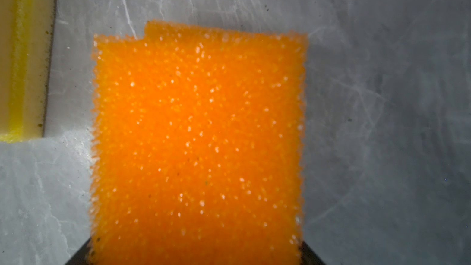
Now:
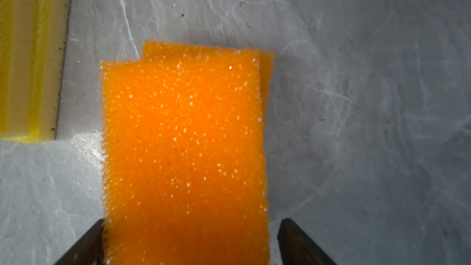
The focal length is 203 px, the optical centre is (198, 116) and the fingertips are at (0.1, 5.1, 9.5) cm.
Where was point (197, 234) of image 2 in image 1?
out of view
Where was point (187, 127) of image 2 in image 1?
[204, 130]
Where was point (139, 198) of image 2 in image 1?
[137, 215]
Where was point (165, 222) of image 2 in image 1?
[169, 247]
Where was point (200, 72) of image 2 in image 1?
[225, 59]
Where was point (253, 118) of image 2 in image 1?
[291, 125]
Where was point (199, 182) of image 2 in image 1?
[215, 200]
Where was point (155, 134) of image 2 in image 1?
[161, 135]
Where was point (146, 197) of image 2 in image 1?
[146, 214]
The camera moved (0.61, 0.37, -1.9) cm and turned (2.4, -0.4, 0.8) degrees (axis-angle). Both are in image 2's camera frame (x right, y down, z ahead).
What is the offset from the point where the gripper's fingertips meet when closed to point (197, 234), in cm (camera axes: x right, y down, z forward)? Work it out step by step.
Same point in image 1: out of view, so can't triangulate
Estimated depth ~ 8.2 cm
Right of the camera ~ -0.1 cm
Down from the camera ~ 4.5 cm
From the fingertips = (right, down, depth) - fingertips = (-0.1, 4.5, 8.2) - (0.1, 5.1, 9.5) = (-0.2, -0.6, -1.3) cm
Is that point where the fingertips would close? maybe
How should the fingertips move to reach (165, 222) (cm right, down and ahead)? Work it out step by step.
Same point in image 1: (169, 247)
Lens distortion: small
Corrected for the turn = (169, 247) rotated by (-2.4, 0.4, -0.8) degrees = (172, 260)
Shift in y = 260 - 222 = 38 px
Pixels from centre = 260 - 116 = 144 px
Depth = (focal length * move down - pixels from centre * move ahead) / shift = (203 * 0.37 - 144 * (-1.9)) / 38 = (75.11 - (-273.6)) / 38 = 348.71 / 38 = 9.2 cm
Right of the camera ~ -1.5 cm
Down from the camera ~ 4.5 cm
From the fingertips = (right, down, depth) - fingertips = (-1.5, 4.5, 9.2) - (0.1, 5.1, 9.5) = (-1.6, -0.6, -0.3) cm
Is that point where the fingertips would close? yes
